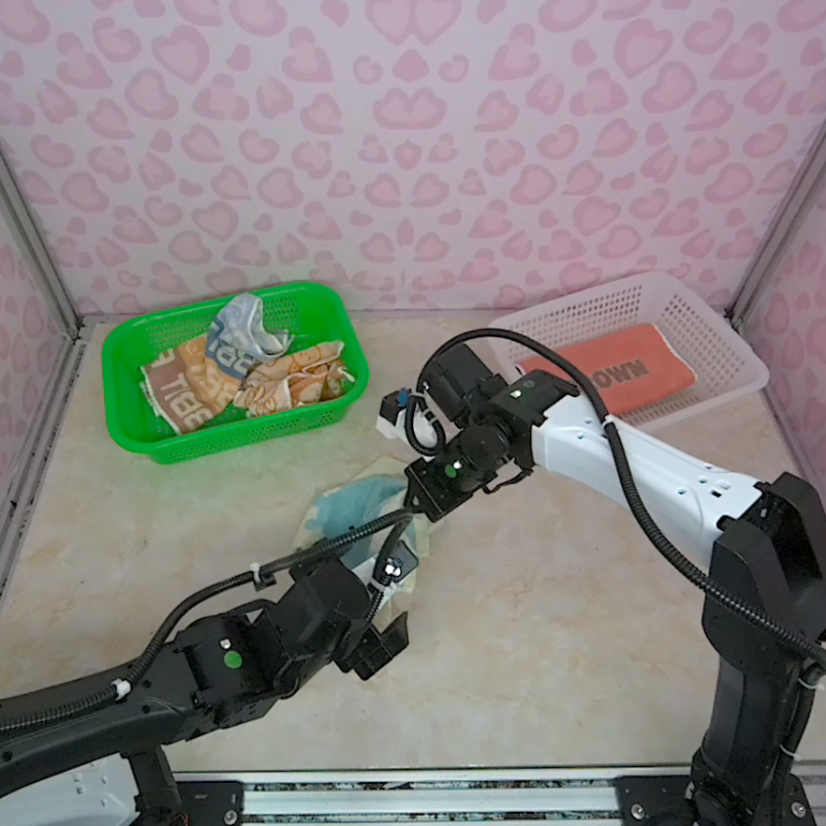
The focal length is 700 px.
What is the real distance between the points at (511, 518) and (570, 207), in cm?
49.6
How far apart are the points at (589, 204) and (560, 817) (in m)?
0.83
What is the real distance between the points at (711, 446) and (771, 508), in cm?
57.7
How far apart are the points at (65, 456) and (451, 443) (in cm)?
63.9
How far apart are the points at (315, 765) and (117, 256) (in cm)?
82.5
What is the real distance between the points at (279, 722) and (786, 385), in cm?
94.2
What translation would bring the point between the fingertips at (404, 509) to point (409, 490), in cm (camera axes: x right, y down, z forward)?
0.1, -4.1, -10.3
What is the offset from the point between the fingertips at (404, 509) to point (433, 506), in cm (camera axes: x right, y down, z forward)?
2.5, -2.6, -11.4
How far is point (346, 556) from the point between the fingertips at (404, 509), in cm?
14.0
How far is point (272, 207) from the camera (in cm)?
110.0
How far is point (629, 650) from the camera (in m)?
0.86
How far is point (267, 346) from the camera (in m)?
1.11
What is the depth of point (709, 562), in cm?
50.0
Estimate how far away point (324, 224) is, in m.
1.13
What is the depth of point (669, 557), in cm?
47.2
